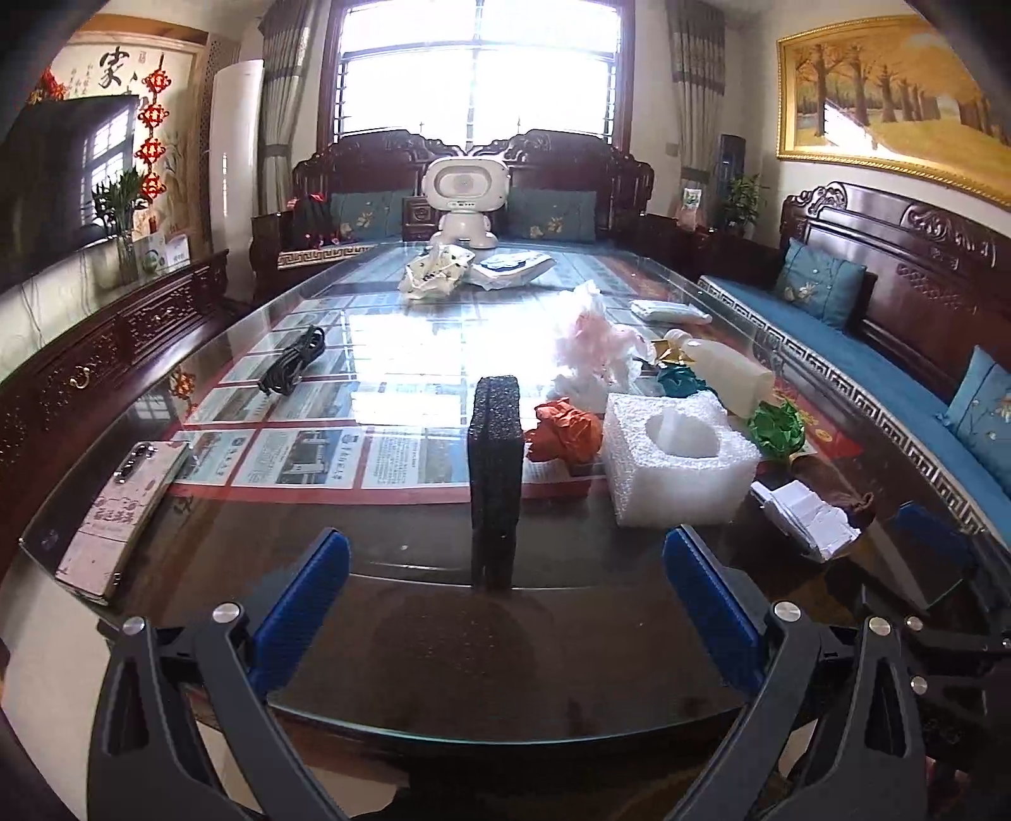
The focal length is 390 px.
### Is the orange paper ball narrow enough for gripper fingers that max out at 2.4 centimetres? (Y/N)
N

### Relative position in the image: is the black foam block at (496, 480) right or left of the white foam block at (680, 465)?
Left

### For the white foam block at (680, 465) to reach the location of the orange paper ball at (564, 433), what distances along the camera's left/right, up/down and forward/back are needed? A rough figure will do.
6 centimetres to the left, 2 centimetres up, 5 centimetres forward

